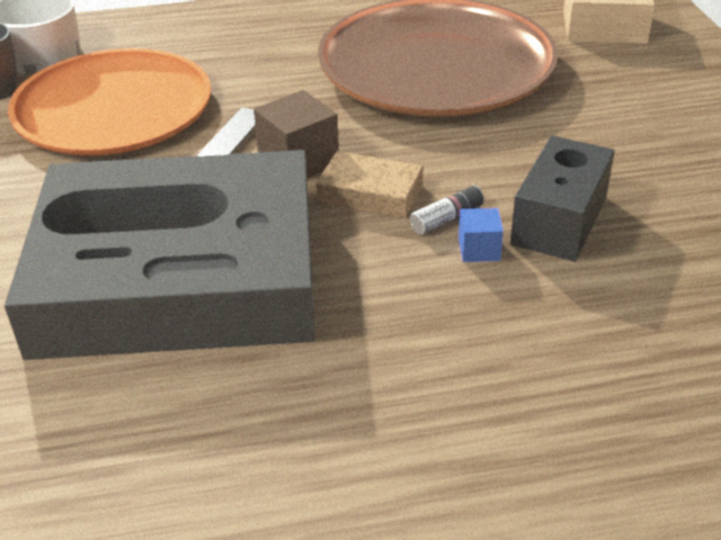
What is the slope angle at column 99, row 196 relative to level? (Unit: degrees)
roughly 90 degrees

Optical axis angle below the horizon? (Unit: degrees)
roughly 40 degrees

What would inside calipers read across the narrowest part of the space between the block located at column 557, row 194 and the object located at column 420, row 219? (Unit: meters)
roughly 0.03 metres

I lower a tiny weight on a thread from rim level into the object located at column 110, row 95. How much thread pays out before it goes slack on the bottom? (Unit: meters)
roughly 0.01 metres

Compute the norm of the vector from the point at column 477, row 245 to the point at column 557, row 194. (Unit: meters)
roughly 0.06 metres

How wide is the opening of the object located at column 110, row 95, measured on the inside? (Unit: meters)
roughly 0.14 metres

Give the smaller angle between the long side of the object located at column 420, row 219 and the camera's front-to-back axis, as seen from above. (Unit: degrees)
roughly 55 degrees

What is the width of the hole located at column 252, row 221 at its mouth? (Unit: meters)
roughly 0.02 metres

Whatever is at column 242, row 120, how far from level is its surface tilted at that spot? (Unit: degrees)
roughly 0 degrees

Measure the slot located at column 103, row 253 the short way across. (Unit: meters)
roughly 0.01 metres

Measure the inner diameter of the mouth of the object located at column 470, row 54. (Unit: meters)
roughly 0.18 metres

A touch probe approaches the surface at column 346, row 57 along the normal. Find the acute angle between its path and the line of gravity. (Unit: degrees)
roughly 18 degrees

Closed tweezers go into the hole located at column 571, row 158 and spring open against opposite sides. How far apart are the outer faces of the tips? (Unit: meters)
roughly 0.02 metres

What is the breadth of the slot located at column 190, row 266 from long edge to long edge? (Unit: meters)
roughly 0.02 metres

